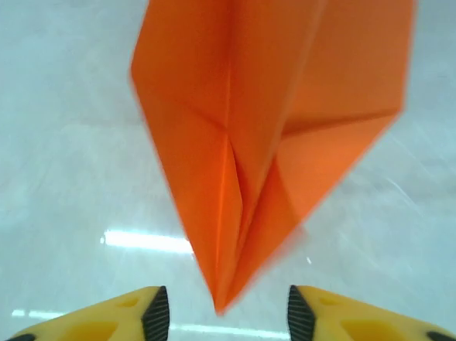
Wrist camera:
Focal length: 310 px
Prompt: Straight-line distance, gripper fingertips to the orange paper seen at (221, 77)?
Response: about 0.081 meters

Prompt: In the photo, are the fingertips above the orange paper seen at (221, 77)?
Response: no

